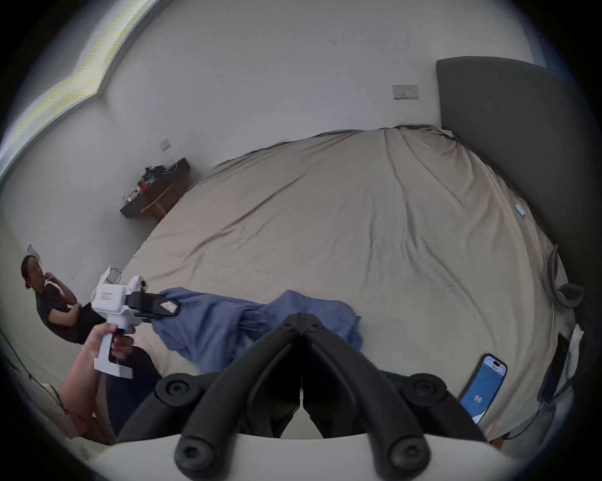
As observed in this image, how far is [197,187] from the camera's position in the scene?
1.212m

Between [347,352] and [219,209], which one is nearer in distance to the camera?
[347,352]

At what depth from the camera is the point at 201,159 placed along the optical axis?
1.476m

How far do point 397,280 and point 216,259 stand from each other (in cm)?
50.6

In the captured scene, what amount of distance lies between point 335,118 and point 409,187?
0.873m

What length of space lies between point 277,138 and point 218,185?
597mm

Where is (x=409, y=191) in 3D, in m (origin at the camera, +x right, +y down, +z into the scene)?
(0.342, -0.155, 0.485)

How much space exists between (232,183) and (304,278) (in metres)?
0.816

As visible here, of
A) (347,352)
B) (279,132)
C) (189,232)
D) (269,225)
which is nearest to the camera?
(347,352)

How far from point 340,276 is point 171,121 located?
1.963 metres

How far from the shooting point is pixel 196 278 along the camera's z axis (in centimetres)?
49.4

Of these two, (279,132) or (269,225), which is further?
(279,132)

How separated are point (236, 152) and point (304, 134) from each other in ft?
2.037

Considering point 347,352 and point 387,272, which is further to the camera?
point 387,272

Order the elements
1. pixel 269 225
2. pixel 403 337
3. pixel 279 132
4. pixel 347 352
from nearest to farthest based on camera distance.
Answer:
pixel 347 352, pixel 403 337, pixel 269 225, pixel 279 132

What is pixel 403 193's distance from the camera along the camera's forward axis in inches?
19.22

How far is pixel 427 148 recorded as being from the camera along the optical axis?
25.71 inches

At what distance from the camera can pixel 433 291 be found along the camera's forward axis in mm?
278

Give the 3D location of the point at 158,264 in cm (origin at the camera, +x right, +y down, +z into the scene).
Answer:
(-64.3, 10.5, 63.7)

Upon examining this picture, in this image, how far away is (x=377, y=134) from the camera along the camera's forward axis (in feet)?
3.010

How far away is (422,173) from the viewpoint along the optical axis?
1.737 ft

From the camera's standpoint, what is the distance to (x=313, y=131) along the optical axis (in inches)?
45.41

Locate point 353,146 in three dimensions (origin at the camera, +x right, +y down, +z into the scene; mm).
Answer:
(284, -508, 852)
